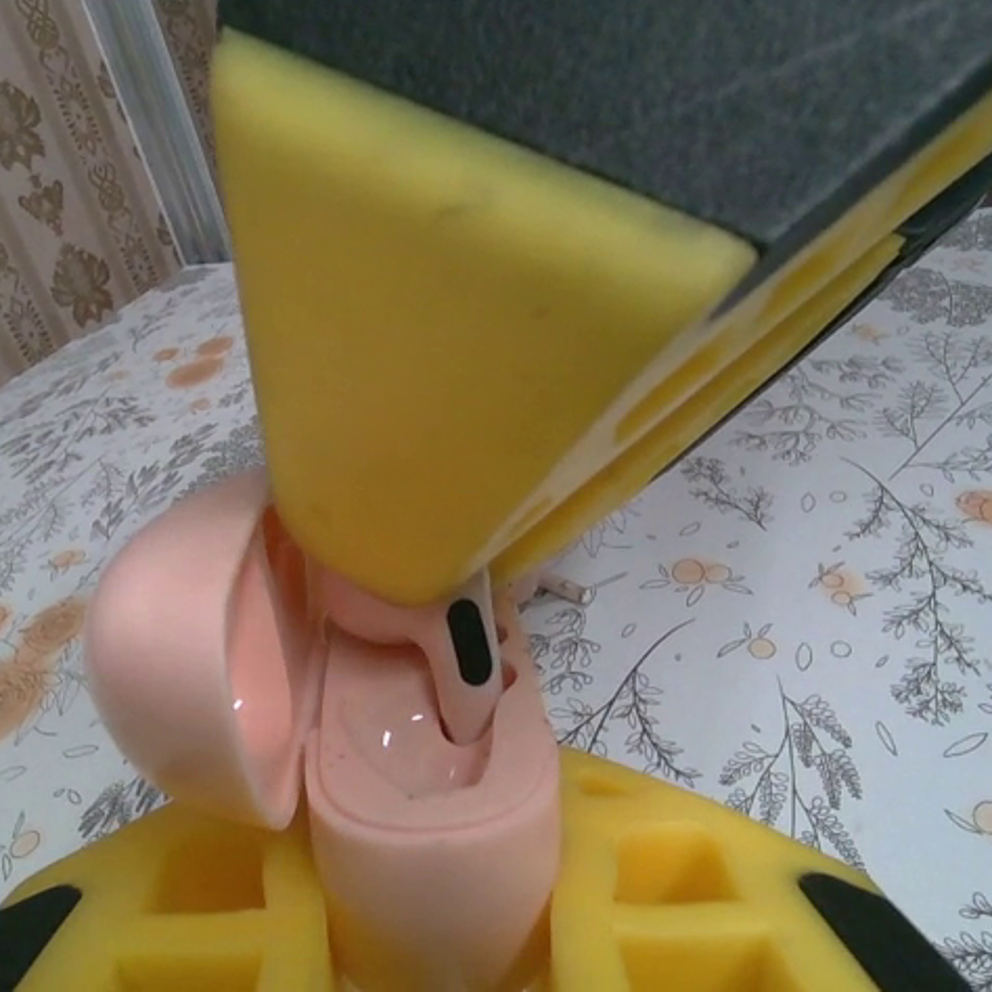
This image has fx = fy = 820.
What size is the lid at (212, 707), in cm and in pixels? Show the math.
Real size ≈ 2.7 cm
Endpoints: (178, 504), (232, 819)
Size in pixels = √((232 − 178)² + (819 − 504)²) = 320 px
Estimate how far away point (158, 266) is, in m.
0.79
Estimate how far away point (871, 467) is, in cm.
31.6
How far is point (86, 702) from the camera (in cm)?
30.1
